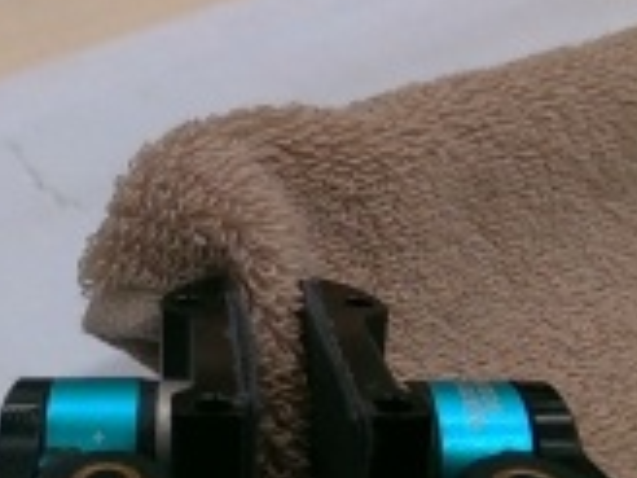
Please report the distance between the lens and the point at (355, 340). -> 0.094 metres.
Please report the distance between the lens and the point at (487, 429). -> 0.084 metres.
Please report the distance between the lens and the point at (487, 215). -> 0.173 metres.
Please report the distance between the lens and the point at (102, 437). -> 0.080 metres.
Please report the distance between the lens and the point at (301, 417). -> 0.101 metres.
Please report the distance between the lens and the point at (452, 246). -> 0.167 metres.
